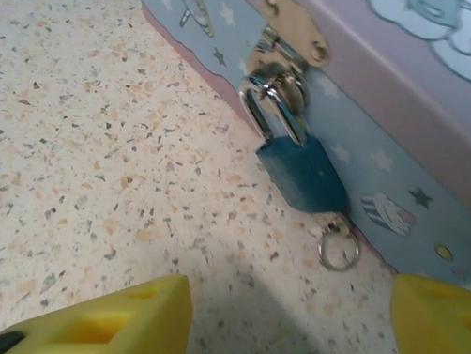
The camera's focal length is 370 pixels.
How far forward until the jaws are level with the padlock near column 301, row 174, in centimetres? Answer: 3.2 cm
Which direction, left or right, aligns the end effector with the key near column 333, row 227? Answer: right
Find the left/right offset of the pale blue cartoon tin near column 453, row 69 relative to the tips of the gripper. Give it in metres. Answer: right by 0.034 m
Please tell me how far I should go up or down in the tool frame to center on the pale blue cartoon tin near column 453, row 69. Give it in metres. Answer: up by 0.055 m
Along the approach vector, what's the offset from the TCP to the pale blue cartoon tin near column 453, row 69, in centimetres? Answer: 0.9 cm
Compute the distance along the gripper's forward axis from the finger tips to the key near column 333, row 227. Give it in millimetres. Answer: 42 mm
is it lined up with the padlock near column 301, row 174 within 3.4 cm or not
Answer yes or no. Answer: yes
